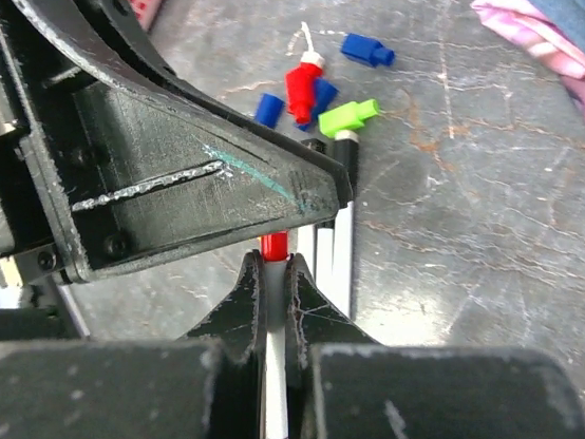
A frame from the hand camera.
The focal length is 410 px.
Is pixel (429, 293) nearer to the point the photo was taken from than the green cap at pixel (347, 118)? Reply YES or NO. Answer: YES
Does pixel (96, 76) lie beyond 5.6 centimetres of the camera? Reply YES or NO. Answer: YES
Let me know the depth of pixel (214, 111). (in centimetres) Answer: 13.5 centimetres
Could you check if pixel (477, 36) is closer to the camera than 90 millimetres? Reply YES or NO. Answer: NO
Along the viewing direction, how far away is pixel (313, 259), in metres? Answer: 0.244 metres
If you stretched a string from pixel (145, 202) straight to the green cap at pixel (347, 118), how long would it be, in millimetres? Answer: 144 millimetres
